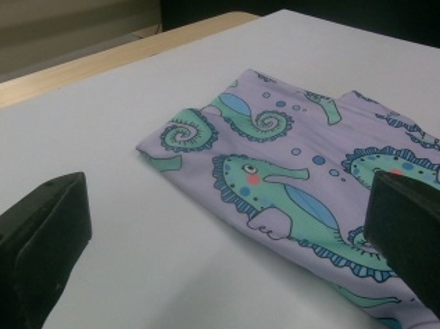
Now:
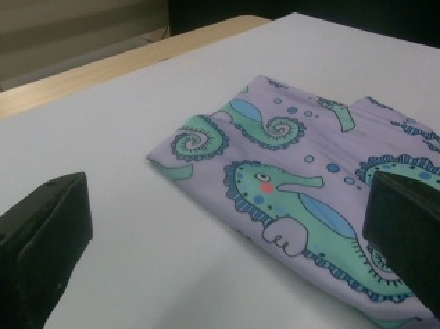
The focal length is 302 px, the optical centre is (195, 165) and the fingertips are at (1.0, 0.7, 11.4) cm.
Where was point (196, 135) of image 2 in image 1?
[186, 128]
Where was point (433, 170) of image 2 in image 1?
[415, 160]
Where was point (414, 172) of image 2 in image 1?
[397, 163]
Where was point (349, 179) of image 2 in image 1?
[333, 171]
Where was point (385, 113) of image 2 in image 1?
[370, 106]
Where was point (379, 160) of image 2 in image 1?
[364, 152]
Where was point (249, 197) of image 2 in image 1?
[235, 189]
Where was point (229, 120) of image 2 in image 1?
[219, 113]
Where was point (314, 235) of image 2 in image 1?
[298, 224]
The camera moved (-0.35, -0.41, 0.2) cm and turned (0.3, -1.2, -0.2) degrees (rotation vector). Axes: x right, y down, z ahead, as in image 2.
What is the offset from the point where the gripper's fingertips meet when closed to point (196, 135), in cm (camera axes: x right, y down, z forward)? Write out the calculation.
Same point in image 1: (186, 128)
Lens distortion: small
With the camera's turn undone = (186, 128) rotated by (-0.3, 1.2, 0.2) degrees = (192, 130)
Shift in y = 130 - 135 = -5 px, too small to triangulate
Estimated depth ≈ 22.4 cm
Right of the camera = (x - centre x) * depth / focal length = (196 - 195) * 22.4 / 302 = 0.1 cm
Down from the camera = (y - centre y) * depth / focal length = (135 - 165) * 22.4 / 302 = -2.2 cm
From the fingertips = (right, down, depth) - fingertips = (0.1, -2.2, 22.4) - (1.0, 0.7, 11.4) = (-0.9, -2.9, 11.0) cm
Between the fingers? no
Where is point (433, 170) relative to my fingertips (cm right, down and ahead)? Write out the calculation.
Same point in image 1: (415, 160)
Lens distortion: small
With the camera's turn undone = (415, 160) rotated by (-0.3, 1.2, 0.2) degrees = (425, 162)
Shift in x = 425 - 433 = -8 px, too small to triangulate
Estimated depth ≈ 19.3 cm
Right of the camera ≈ 15.4 cm
Down from the camera ≈ 0.3 cm
From the fingertips = (right, down, depth) - fingertips = (15.4, 0.3, 19.3) - (1.0, 0.7, 11.4) = (14.4, -0.4, 7.9) cm
Between the fingers? no
